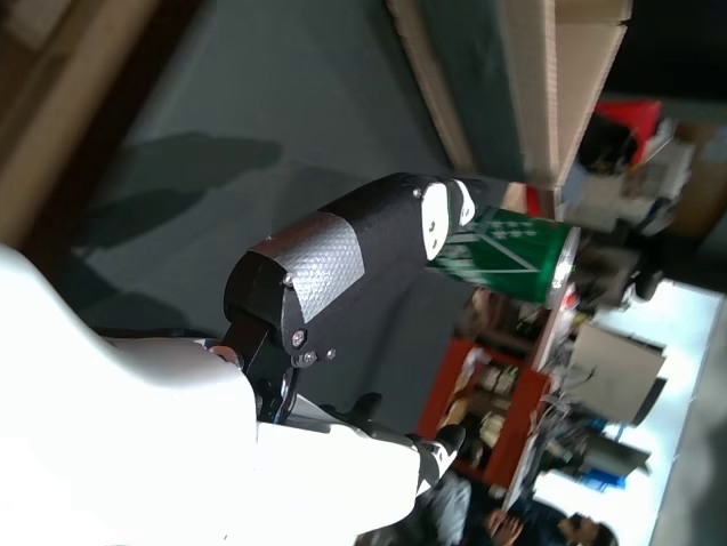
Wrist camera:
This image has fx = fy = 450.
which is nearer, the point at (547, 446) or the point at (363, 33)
The point at (363, 33)

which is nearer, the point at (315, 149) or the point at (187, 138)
The point at (187, 138)

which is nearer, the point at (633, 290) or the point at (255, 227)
The point at (255, 227)

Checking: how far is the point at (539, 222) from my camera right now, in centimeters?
26.0 centimetres

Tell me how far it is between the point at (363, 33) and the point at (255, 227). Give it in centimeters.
12.9 centimetres

